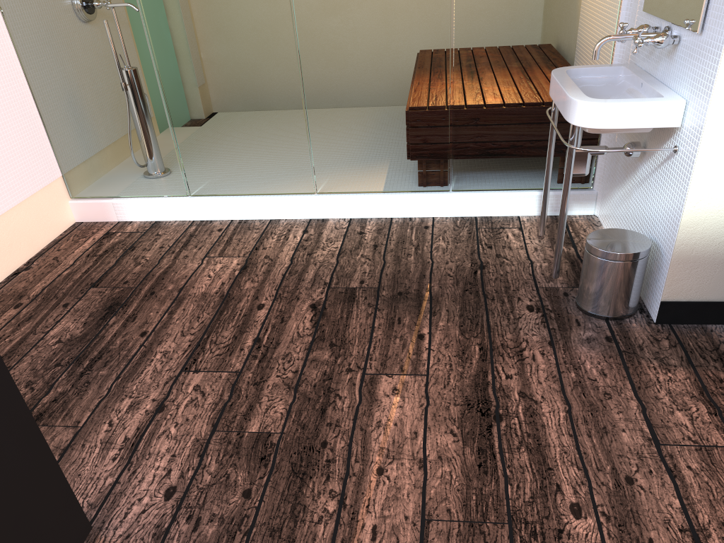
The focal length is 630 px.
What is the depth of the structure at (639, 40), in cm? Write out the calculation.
Opposite edges: (592, 51), (679, 35)
Physical span ≈ 29.9 cm
Span in the image = √((679 - 592)² + (51 - 35)²) = 88 px
Distance = focal length × physical span / span in the image = 630 × 29.9 / 88 = 214.1 cm
